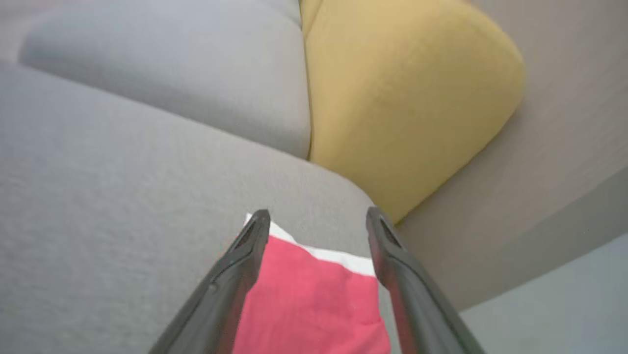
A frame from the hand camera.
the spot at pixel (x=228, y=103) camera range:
490 mm.
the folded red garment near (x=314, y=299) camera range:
208 mm.
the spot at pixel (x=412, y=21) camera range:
399 mm.
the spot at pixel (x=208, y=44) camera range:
586 mm.
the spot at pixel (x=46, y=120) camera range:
240 mm.
